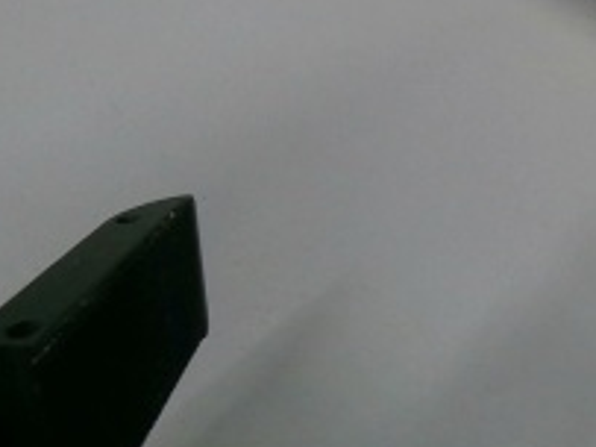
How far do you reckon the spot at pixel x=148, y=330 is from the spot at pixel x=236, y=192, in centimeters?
The distance is about 7 cm.
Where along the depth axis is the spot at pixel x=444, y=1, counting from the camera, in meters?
Roughly 0.17 m from the viewpoint.
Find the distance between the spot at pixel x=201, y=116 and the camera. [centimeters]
Estimated at 16 cm.
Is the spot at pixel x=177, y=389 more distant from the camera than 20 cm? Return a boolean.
false
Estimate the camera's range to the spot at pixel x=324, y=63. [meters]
0.16 m, roughly.
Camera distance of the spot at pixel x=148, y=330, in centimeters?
Depth: 8 cm.
